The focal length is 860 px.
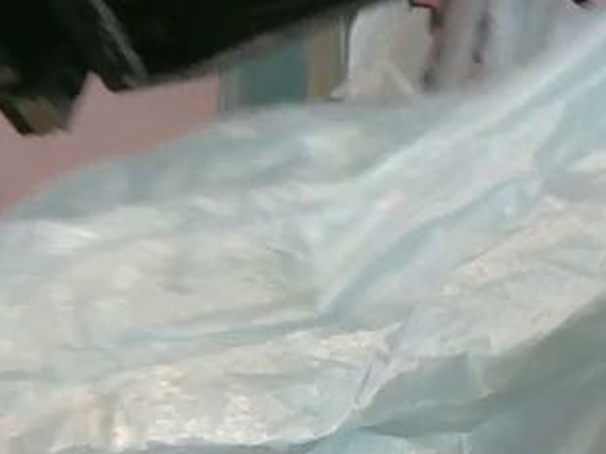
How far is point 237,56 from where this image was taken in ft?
0.62

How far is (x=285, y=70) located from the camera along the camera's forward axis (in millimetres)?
673

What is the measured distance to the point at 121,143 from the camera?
0.79 meters

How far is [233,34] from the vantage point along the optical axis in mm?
186

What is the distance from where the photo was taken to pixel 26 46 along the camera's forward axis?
17.6cm

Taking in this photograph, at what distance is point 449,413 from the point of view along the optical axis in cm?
10.8

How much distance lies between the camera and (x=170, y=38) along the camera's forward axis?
0.19m

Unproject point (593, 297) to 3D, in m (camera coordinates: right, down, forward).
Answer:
(0.035, 0.008, 0.100)

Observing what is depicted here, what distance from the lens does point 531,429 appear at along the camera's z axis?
0.348 feet

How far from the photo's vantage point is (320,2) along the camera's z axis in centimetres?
18.2
